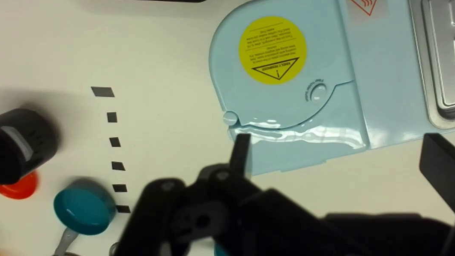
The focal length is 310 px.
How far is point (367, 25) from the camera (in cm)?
28.7
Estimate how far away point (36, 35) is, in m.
0.531
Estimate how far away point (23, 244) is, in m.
0.697
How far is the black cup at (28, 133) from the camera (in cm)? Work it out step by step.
Actual size ≈ 11.4 cm
Edge pixels: (28, 109), (28, 173)
Size in pixels = 173 - 109 = 64 px
Depth = focal length · actual size / size in pixels = 310 · 11.4 / 64 = 55.2 cm
